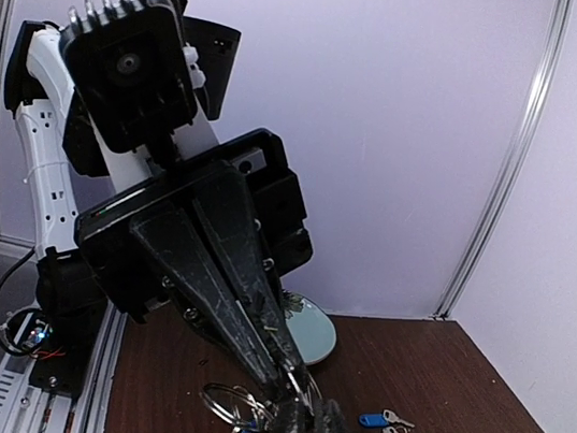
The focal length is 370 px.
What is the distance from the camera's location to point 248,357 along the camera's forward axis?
0.324ft

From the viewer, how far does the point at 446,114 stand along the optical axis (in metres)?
0.639

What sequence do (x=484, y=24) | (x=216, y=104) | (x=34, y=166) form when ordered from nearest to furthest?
(x=216, y=104), (x=34, y=166), (x=484, y=24)

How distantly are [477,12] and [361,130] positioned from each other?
343 mm

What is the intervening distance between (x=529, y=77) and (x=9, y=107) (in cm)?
93.6

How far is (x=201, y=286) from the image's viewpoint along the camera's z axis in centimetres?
11.0

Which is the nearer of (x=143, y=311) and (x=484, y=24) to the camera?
(x=143, y=311)

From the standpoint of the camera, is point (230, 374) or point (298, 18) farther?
point (298, 18)

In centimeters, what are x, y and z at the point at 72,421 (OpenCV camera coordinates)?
(-25.3, 23.6, 32.6)

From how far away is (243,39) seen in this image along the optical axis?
1.722ft

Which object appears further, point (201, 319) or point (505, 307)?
point (505, 307)

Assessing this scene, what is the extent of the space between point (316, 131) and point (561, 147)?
1.643 ft

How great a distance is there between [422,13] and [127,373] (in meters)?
0.738

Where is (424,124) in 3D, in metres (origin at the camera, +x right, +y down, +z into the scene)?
(0.256, -0.175, 0.639)

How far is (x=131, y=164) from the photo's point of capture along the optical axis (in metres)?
0.158

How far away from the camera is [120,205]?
0.450ft

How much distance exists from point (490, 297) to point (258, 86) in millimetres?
644

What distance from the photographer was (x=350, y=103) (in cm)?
60.0

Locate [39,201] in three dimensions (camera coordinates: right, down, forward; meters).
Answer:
(-0.289, -0.018, 0.355)

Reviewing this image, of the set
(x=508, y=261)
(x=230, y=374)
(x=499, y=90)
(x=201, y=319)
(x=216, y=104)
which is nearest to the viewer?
(x=201, y=319)

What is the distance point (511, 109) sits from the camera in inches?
25.94

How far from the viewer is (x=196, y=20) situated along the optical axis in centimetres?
17.9

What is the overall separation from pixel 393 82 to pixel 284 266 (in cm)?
53.0
